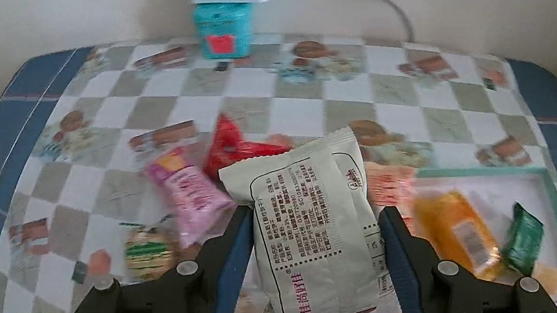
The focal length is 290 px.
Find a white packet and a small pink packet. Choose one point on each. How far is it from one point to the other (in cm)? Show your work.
White packet: at (324, 273), depth: about 10.5 cm
Small pink packet: at (198, 203), depth: about 24.7 cm
Gap in the image plane: about 11.0 cm
Depth gap = 24.7 - 10.5 = 14.2 cm
Distance = sqrt(gap in the image plane^2 + depth gap^2) = sqrt(11.0^2 + 14.2^2) = 18.0 cm
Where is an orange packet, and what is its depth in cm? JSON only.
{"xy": [450, 224], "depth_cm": 23.5}
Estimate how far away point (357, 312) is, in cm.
10.2
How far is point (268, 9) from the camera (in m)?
0.43
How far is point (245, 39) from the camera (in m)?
0.41
